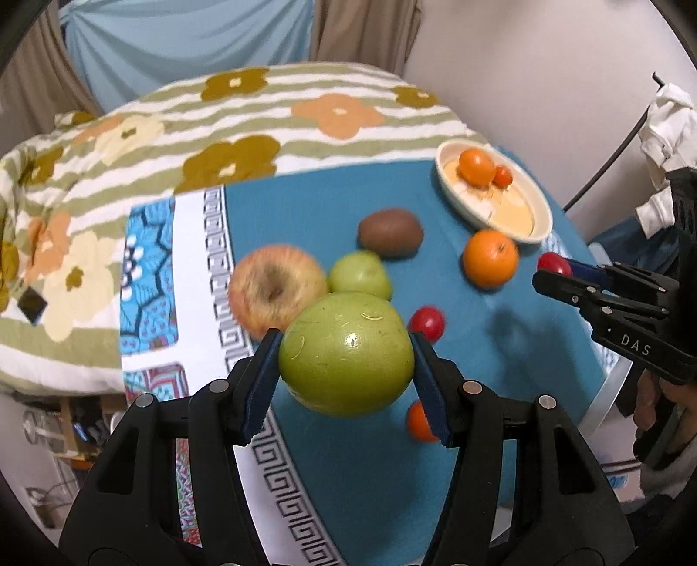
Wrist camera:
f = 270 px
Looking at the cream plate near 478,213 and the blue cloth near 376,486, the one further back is the cream plate.
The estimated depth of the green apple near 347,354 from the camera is 9 centimetres.
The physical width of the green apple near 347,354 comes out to 5 centimetres.
